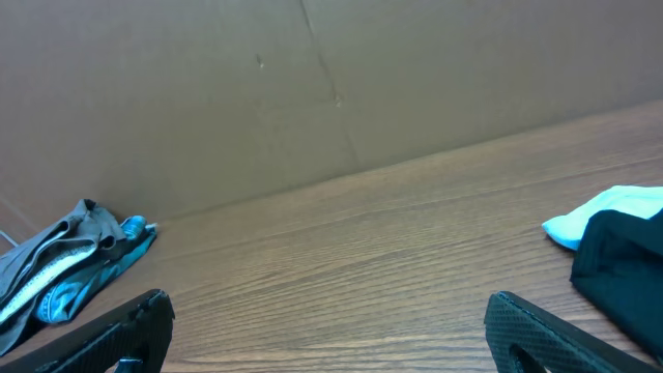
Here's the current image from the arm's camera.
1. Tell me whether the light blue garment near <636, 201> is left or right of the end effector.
Right.
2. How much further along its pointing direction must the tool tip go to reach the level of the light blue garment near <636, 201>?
Approx. 220 mm.
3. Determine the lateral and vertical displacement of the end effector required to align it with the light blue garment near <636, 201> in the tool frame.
Right 299 mm / down 78 mm.
